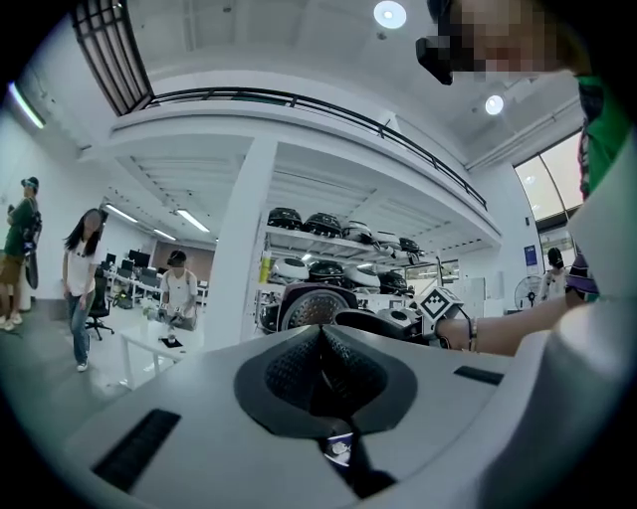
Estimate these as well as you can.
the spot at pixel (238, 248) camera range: 36 in.
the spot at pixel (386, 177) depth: 57 in.
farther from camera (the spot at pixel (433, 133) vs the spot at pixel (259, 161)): The spot at pixel (433, 133).
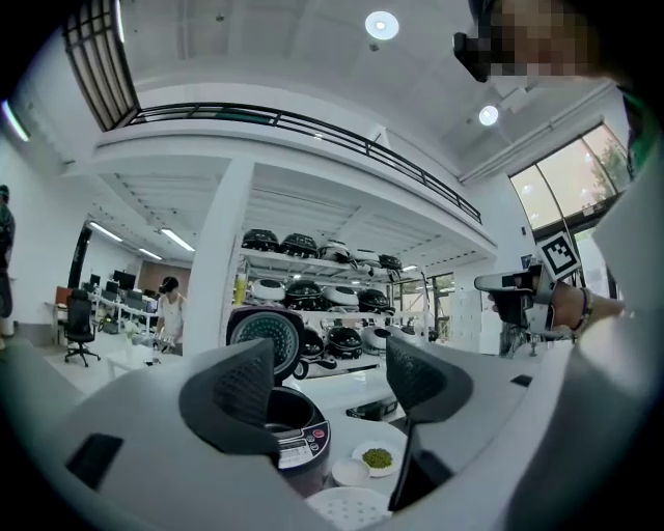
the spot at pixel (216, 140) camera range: 42 in.
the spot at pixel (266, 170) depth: 50 in.
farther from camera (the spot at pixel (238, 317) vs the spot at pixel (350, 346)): The spot at pixel (350, 346).
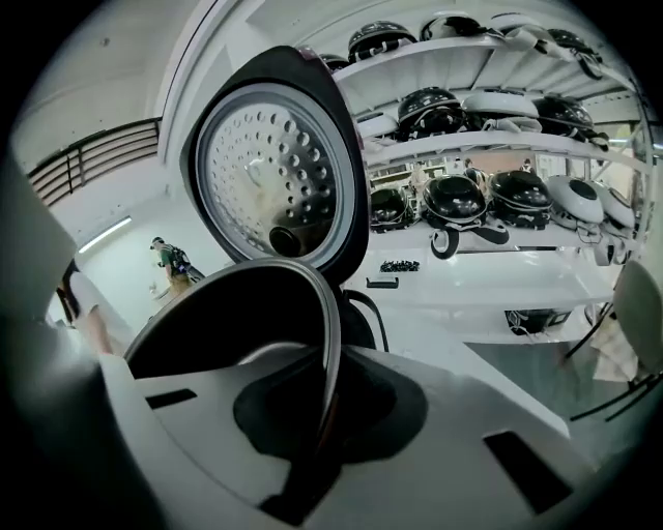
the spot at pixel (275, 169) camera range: 6 in.
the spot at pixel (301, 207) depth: 6 in.
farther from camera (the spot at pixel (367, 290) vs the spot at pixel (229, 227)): The spot at pixel (367, 290).
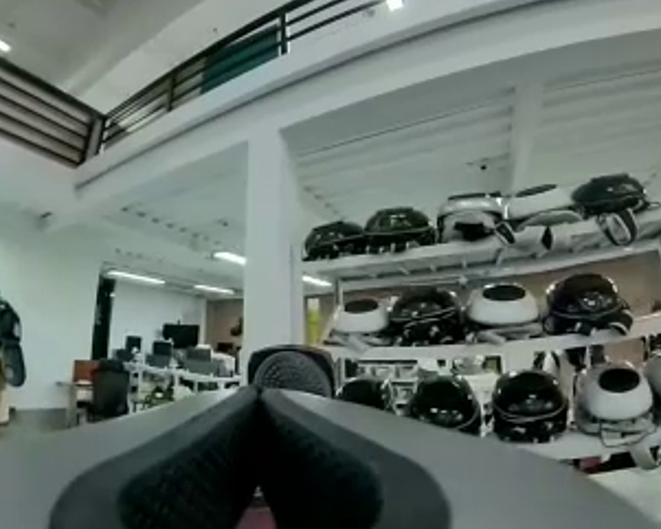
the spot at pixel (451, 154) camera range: 107 in.
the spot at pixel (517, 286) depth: 56 in.
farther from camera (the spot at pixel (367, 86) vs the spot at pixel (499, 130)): The spot at pixel (499, 130).
